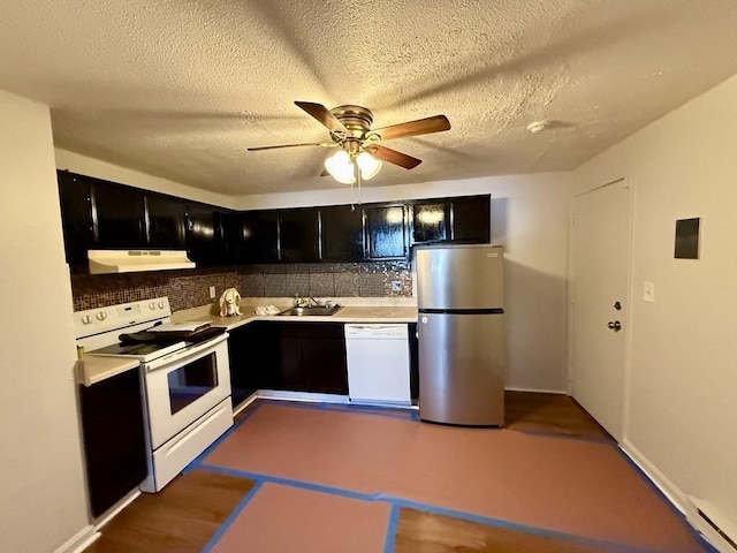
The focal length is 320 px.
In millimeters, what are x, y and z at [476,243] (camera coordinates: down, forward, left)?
(-325, 3189, -1066)

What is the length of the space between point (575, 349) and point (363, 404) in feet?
7.03

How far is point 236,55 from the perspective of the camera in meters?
1.24

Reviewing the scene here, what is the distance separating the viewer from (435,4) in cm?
101

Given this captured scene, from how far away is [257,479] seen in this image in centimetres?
219

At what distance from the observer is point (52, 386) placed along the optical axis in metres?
1.62

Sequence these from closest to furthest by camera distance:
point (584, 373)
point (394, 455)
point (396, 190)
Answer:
point (394, 455)
point (584, 373)
point (396, 190)

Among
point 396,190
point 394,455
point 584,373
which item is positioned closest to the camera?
point 394,455

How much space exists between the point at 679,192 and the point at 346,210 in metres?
2.58

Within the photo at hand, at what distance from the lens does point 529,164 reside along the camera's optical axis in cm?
286

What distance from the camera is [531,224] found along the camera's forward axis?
327 centimetres

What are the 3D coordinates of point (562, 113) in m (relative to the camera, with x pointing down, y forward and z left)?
(-0.92, 1.82, -1.10)

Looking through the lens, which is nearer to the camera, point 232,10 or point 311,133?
point 232,10

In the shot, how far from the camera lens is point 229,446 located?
2.59 meters

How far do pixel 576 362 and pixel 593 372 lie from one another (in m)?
0.33

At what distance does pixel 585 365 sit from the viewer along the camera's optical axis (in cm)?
293

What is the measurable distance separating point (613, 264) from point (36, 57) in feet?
11.3

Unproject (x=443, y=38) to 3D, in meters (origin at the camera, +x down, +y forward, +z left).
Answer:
(-0.86, 1.17, -0.27)

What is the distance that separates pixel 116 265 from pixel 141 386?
0.79 metres

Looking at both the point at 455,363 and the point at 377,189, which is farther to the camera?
the point at 377,189

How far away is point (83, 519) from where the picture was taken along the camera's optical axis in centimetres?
175

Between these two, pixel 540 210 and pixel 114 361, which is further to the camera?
pixel 540 210

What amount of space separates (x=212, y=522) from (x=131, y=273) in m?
1.97
